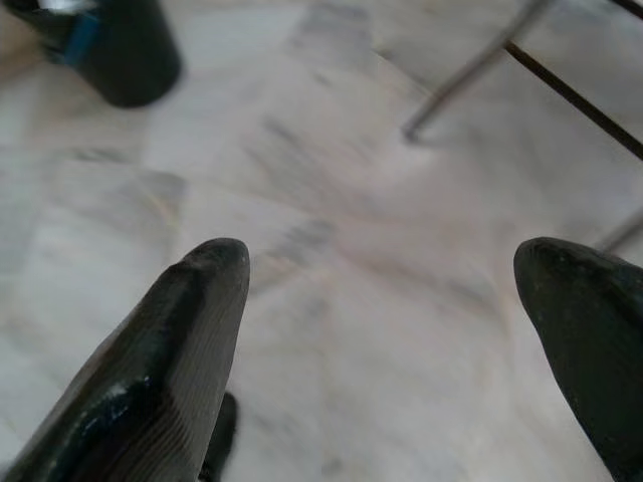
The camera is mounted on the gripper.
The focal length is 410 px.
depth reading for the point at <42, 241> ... 88.5 centimetres
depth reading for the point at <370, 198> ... 86.8 centimetres
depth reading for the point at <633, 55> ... 91.3 centimetres
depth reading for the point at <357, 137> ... 91.5 centimetres
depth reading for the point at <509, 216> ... 84.0 centimetres
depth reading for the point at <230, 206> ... 87.0 centimetres
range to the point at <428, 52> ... 96.9 centimetres
